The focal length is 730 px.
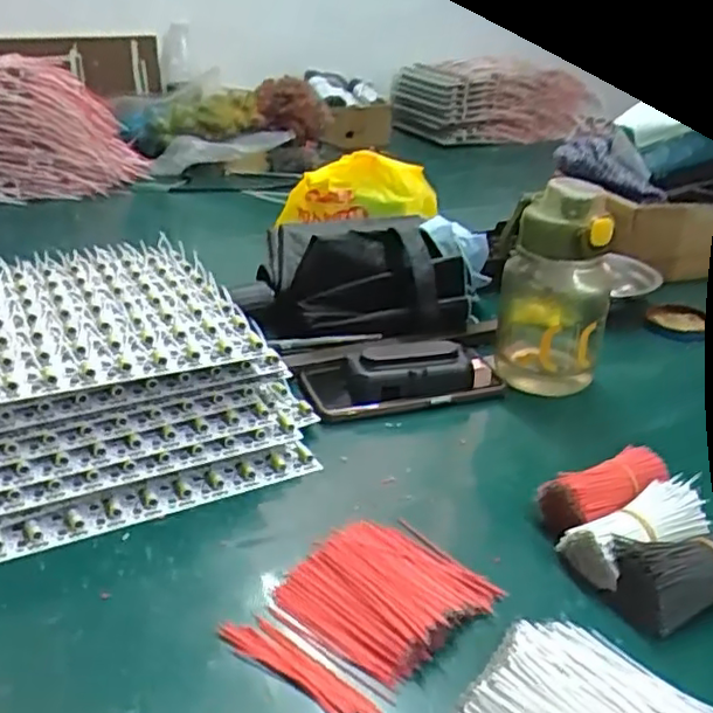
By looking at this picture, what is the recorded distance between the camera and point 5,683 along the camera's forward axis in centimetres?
35.1

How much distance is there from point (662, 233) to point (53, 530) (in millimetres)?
667

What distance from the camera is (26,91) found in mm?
1003

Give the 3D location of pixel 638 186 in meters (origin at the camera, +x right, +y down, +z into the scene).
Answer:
(0.332, -0.200, 0.855)

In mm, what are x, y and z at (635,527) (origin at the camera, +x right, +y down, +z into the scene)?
(162, 100, 423)

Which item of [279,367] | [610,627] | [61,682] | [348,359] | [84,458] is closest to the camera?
[61,682]

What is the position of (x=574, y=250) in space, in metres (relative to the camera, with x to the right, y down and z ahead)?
(0.169, -0.082, 0.565)

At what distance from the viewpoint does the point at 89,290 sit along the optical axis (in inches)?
23.10

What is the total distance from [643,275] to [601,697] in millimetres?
514

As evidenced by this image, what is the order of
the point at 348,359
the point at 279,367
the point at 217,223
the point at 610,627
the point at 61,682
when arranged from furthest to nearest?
the point at 217,223 > the point at 348,359 > the point at 279,367 > the point at 610,627 > the point at 61,682

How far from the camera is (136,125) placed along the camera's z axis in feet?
4.030

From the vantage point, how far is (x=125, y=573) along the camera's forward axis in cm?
41.5

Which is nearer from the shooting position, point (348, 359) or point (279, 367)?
point (279, 367)

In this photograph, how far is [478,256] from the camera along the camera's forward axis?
74.1 centimetres

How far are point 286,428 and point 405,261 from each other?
0.229 metres

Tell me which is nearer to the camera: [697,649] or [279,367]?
[697,649]

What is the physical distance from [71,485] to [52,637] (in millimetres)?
104

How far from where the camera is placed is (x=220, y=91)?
4.011ft

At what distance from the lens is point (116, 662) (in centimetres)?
36.0

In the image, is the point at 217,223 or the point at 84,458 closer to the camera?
the point at 84,458

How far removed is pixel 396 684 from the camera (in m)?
0.358

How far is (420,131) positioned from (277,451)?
100.1 centimetres
